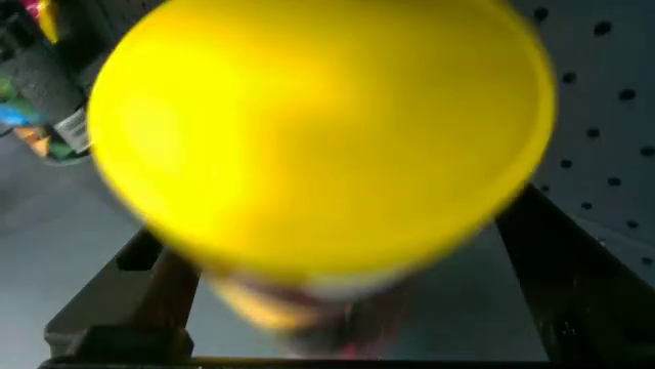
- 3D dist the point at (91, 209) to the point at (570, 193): 368 millimetres
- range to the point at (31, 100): 261 millimetres
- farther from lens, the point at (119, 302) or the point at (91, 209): the point at (91, 209)
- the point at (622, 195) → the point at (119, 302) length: 261 millimetres
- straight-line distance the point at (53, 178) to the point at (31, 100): 76 millimetres
